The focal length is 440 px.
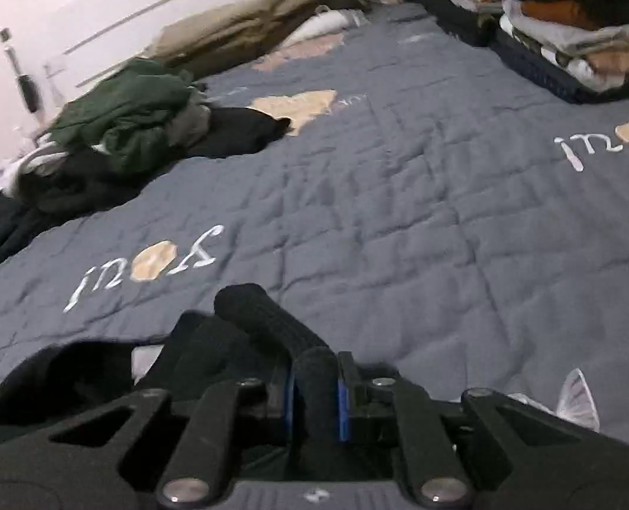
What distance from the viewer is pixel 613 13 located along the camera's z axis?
392mm

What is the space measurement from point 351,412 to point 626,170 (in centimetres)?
36.8

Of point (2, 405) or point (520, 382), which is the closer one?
point (520, 382)

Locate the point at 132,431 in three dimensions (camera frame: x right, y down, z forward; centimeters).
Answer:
(-3.3, 3.2, 7.0)

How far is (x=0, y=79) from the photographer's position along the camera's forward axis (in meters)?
1.585

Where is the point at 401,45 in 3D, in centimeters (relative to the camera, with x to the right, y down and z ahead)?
(18.8, -45.7, 87.4)

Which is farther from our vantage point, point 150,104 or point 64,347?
point 150,104

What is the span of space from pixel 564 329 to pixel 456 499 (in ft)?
0.706

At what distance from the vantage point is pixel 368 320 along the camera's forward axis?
0.961 feet

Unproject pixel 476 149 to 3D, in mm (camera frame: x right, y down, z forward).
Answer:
(165, -108, 421)

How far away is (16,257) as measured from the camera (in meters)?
0.606

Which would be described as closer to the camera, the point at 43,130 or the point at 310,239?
the point at 310,239

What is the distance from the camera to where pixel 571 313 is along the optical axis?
23.4 cm

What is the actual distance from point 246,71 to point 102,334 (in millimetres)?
935

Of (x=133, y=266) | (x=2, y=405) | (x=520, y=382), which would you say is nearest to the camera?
(x=520, y=382)

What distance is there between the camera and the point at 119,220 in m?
0.574

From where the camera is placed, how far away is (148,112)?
25.83 inches

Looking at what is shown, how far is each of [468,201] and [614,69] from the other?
30.1 centimetres

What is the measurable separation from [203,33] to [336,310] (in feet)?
3.779

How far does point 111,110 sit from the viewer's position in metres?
0.647

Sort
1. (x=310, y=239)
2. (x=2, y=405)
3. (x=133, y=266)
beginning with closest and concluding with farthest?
(x=2, y=405) < (x=310, y=239) < (x=133, y=266)

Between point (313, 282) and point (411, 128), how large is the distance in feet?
0.877

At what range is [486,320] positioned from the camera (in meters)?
0.255
